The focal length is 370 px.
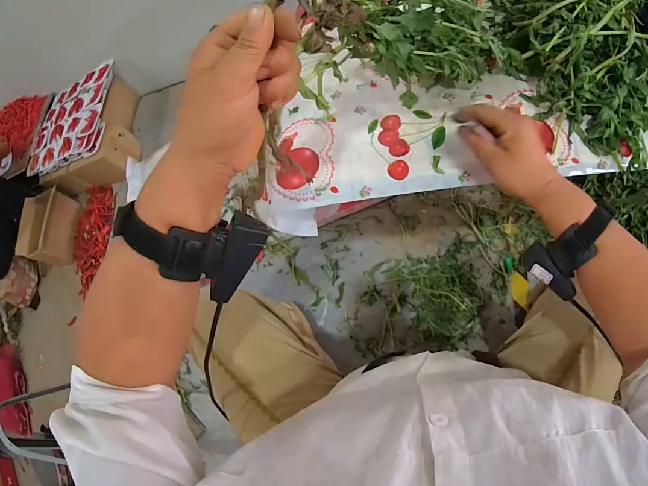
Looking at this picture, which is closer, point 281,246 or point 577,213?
point 577,213

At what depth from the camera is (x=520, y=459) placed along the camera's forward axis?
17.5 centimetres

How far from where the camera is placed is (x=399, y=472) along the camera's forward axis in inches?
7.55

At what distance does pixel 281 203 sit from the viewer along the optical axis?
462 mm

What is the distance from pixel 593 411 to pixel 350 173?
35.9cm

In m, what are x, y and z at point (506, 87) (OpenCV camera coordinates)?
(0.234, -0.205, 0.409)

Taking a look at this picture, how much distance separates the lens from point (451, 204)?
2.961 feet

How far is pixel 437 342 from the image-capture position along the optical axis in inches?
32.07

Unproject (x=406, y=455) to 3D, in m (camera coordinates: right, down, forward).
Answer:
(0.048, 0.136, 0.203)

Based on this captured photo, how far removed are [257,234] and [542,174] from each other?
0.255 metres

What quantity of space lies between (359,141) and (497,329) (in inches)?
23.46

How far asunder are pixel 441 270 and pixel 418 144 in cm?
50.4

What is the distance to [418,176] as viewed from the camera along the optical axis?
1.366ft

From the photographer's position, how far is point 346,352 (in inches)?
35.56

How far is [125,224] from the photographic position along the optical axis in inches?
8.80

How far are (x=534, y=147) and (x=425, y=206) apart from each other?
0.632 meters

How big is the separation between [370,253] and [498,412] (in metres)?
0.724

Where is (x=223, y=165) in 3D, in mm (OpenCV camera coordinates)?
(-64, -48, 224)

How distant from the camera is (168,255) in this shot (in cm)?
23.0
